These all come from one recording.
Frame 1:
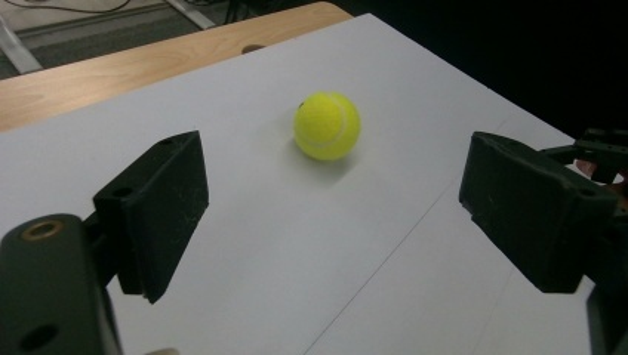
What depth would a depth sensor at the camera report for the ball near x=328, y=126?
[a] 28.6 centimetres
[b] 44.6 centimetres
[a] 28.6 centimetres
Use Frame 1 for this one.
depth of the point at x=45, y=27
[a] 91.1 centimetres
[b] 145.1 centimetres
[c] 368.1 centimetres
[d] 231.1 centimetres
[b] 145.1 centimetres
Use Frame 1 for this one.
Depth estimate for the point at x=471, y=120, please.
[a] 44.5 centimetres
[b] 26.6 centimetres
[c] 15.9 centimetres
[a] 44.5 centimetres
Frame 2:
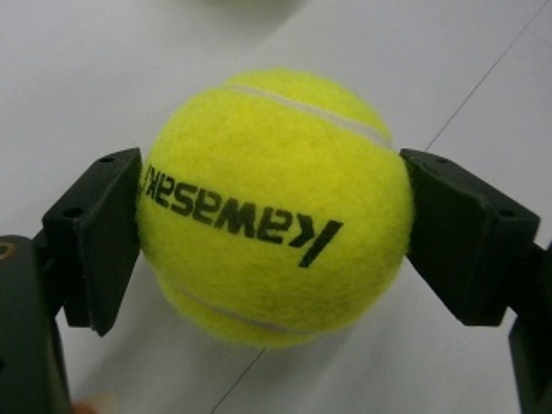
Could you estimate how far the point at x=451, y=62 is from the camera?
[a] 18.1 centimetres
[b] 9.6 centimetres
[a] 18.1 centimetres
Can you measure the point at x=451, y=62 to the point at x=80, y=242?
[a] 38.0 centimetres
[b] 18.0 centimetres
[b] 18.0 centimetres
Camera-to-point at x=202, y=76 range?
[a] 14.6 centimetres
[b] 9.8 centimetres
[a] 14.6 centimetres
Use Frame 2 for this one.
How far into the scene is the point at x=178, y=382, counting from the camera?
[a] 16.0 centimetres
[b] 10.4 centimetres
[b] 10.4 centimetres
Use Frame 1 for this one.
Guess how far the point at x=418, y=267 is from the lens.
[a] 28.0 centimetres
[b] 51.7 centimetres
[a] 28.0 centimetres
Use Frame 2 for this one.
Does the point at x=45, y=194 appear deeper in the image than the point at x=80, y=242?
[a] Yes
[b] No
[a] Yes
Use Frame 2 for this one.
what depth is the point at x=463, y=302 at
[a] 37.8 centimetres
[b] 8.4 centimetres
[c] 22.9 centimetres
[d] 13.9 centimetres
[b] 8.4 centimetres
